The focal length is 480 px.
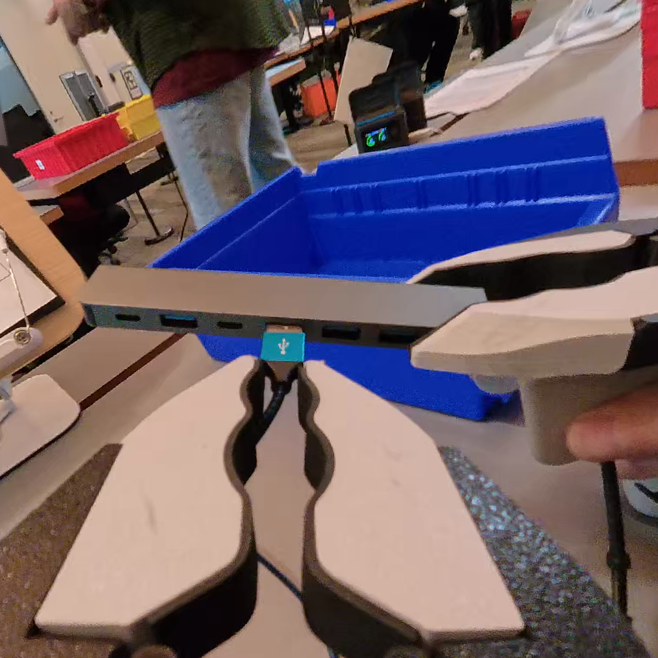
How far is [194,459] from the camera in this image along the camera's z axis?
8.5 cm

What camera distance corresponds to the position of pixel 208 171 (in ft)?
4.169

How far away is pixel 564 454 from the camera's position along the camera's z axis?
0.535ft

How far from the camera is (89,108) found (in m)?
3.261

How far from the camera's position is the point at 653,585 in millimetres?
193

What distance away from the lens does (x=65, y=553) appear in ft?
0.209

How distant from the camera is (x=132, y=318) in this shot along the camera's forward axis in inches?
6.15

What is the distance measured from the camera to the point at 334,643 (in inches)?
2.67

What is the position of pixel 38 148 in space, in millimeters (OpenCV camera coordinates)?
(-1009, -588, 1664)

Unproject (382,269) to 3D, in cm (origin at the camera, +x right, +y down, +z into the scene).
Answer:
(4.7, -5.0, 50.7)

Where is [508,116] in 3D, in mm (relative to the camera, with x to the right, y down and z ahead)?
(243, -285, 773)

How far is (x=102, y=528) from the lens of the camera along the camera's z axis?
68 mm
